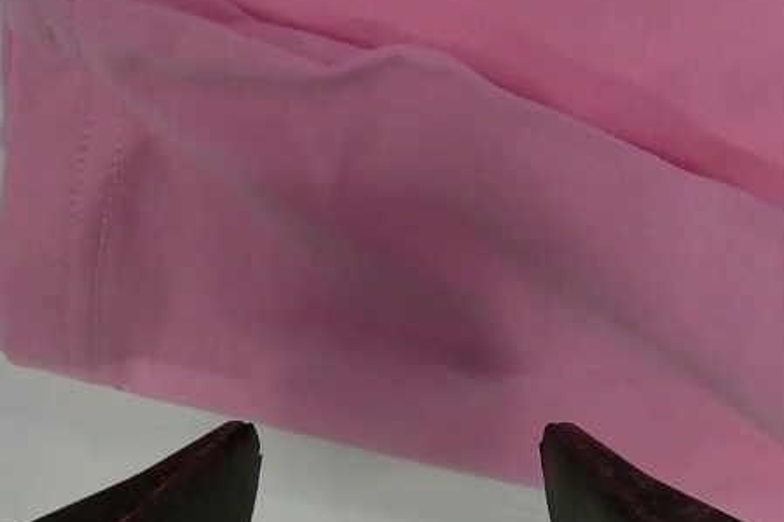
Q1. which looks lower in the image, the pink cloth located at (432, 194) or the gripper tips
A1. the gripper tips

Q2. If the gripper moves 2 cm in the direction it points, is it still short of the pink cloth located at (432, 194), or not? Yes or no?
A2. yes

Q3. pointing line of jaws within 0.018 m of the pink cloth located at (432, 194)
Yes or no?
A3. no

